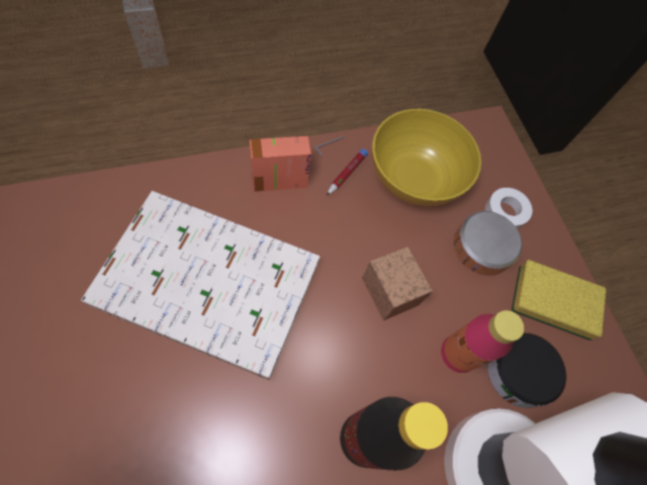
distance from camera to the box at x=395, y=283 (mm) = 550
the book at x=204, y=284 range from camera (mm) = 565
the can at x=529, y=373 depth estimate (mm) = 544
